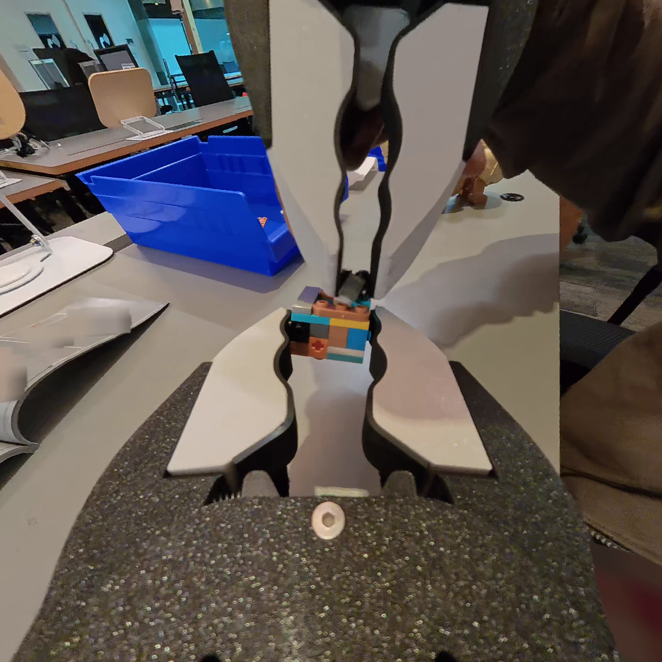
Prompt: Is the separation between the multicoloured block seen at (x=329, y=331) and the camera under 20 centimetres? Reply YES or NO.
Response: YES

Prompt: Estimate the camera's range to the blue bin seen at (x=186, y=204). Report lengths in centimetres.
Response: 30.7

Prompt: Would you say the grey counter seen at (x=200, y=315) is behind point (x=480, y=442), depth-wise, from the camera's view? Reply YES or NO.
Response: YES

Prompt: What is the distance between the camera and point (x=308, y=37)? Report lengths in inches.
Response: 3.3

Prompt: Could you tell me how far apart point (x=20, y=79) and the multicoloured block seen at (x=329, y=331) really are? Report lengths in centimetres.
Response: 788.3

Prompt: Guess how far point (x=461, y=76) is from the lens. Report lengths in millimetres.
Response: 86

